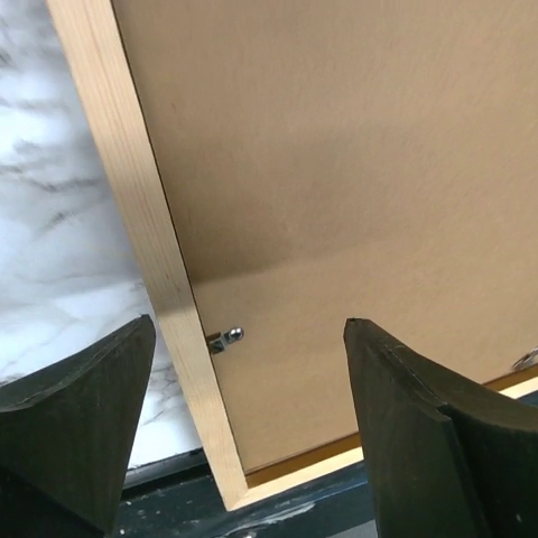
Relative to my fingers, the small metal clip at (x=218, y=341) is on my left.
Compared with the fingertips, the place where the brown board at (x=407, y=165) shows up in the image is higher.
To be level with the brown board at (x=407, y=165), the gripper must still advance 7 cm.
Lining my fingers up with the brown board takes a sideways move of 6 cm right.
